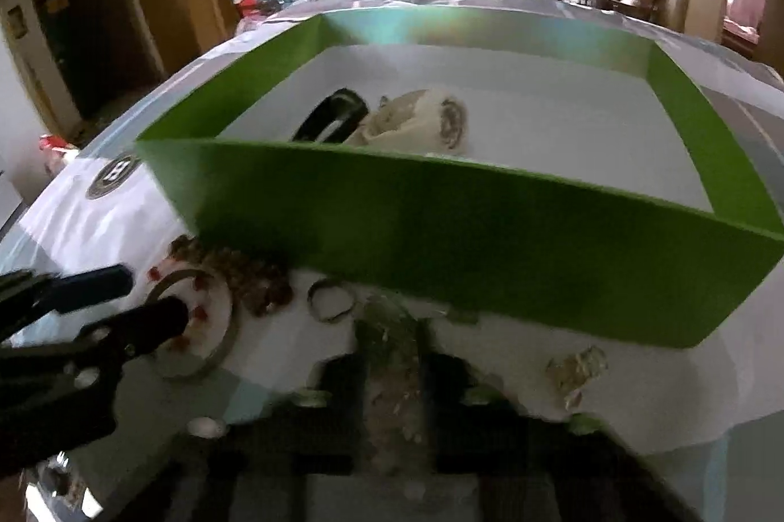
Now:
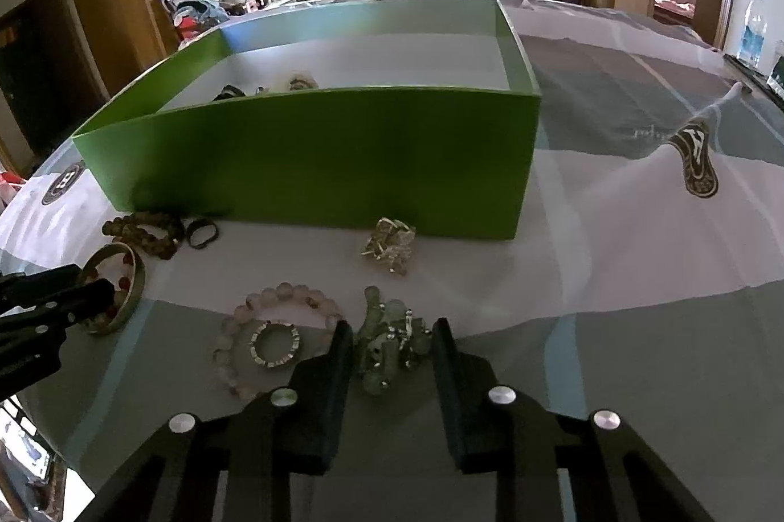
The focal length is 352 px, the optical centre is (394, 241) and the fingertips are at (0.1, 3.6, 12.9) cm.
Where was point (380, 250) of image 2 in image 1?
[579, 380]
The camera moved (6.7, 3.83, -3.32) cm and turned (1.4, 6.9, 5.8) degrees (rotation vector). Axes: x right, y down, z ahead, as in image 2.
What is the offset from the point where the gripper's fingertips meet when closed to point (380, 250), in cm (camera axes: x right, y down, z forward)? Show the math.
In image 1: (579, 380)
Lens distortion: too large to triangulate
Estimated depth ≈ 15.4 cm
Right of the camera = (x - centre x) · depth / focal length = (380 - 394) · 15.4 / 352 = -0.6 cm
Down from the camera = (y - centre y) · depth / focal length = (250 - 241) · 15.4 / 352 = 0.4 cm
From the fingertips = (right, down, depth) - fingertips = (-0.6, 0.4, 15.4) - (0.1, 3.6, 12.9) = (-0.7, -3.2, 2.5) cm
Would the fingertips close on that exact spot? no
